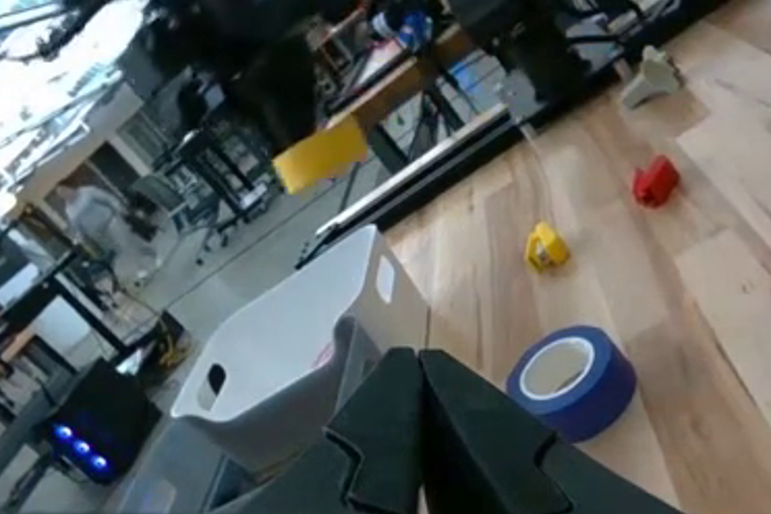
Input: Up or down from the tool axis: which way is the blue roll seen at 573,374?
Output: down
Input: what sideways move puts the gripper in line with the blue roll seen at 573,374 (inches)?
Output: right by 4 inches
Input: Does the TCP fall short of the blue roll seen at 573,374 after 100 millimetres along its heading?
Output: yep
